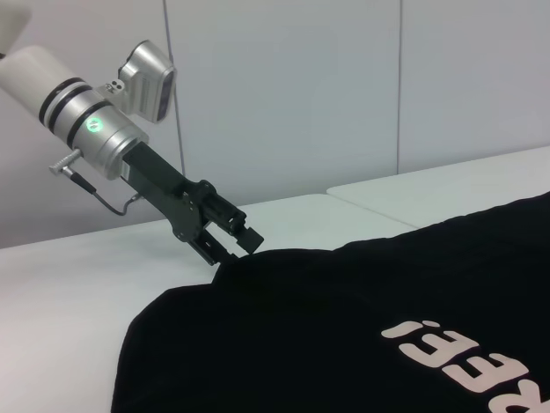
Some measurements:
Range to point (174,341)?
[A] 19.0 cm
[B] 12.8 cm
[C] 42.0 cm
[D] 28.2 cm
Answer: [C] 42.0 cm
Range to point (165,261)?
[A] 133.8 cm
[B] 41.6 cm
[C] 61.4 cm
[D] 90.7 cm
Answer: [C] 61.4 cm
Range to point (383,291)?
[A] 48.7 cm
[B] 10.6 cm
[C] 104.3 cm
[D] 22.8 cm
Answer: [A] 48.7 cm
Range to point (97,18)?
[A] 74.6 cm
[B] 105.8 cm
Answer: [A] 74.6 cm
